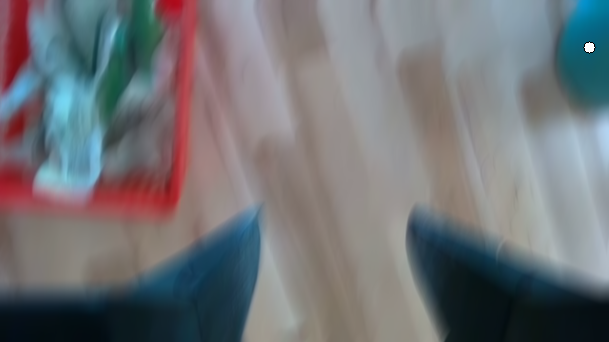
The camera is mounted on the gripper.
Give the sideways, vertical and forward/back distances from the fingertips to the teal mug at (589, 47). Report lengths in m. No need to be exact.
right 0.19 / up 0.06 / forward 0.14
